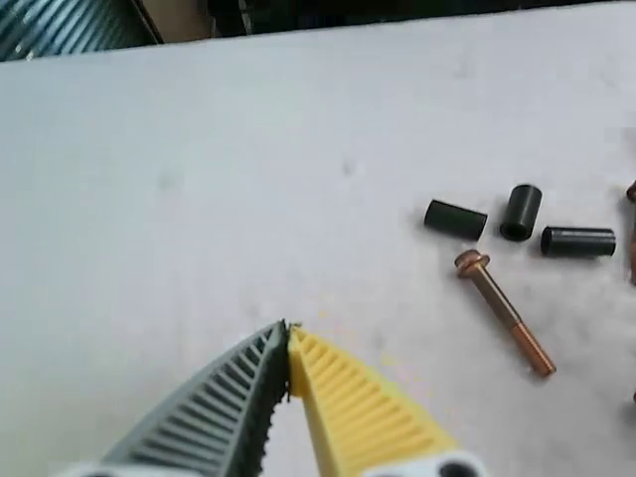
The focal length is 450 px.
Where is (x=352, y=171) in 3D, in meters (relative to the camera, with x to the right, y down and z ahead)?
(0.025, -0.050, 0.331)

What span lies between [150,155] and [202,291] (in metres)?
0.153

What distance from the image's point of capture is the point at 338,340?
0.247m

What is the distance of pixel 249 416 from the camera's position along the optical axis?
0.092 m

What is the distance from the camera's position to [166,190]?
1.121 feet

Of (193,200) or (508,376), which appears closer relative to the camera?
(508,376)

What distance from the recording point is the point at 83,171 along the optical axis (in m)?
0.368

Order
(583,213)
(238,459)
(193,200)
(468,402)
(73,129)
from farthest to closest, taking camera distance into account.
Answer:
(73,129)
(193,200)
(583,213)
(468,402)
(238,459)

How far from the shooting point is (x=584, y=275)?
0.834 feet

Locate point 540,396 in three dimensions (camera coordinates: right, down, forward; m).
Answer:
(0.107, 0.076, 0.218)

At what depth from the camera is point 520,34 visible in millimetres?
421

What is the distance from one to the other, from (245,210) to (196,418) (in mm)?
237

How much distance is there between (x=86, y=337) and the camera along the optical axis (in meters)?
0.268

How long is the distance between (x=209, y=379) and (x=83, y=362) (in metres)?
0.197

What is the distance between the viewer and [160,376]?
0.247m

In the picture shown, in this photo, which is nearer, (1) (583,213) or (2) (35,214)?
(1) (583,213)

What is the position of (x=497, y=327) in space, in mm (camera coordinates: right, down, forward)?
(96, 47, 241)

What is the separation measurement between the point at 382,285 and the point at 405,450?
186mm

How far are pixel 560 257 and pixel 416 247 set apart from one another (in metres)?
0.082

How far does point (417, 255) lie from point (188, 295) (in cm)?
14.4

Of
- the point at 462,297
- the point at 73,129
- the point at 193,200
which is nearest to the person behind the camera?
the point at 462,297

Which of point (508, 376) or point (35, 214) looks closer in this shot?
point (508, 376)

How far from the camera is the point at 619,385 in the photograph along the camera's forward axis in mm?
217
